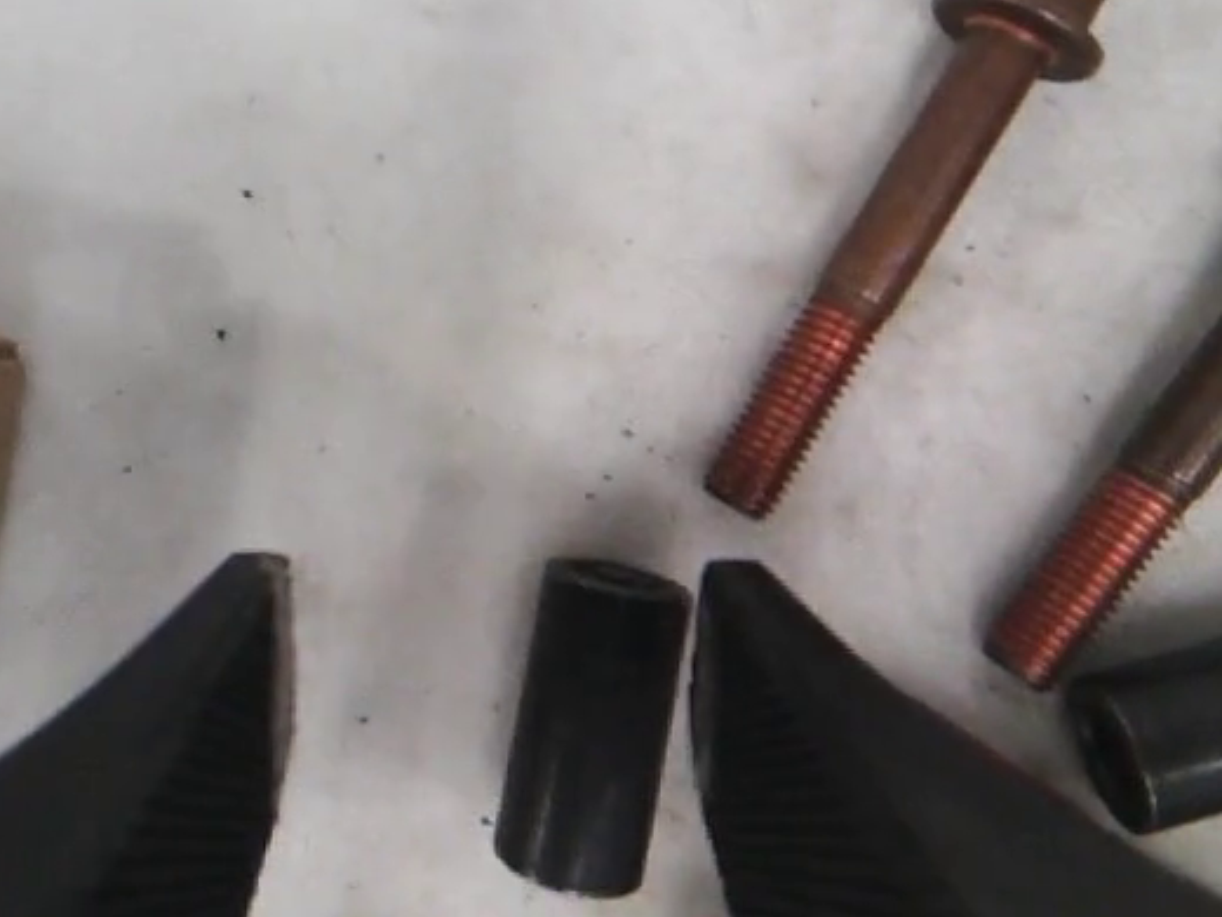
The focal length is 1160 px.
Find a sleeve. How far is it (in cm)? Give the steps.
Location: (593, 725)
Opposite edges: (518, 714), (666, 740)
Size in the image = √((666 − 518)² + (740 − 714)²) = 150 px
Physical size ≈ 1.7 cm
Depth = focal length × physical size / size in the image = 1160 × 1.7 / 150 = 13.1 cm
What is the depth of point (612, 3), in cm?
15.1
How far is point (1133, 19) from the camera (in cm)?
14.9
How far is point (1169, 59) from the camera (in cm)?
14.8
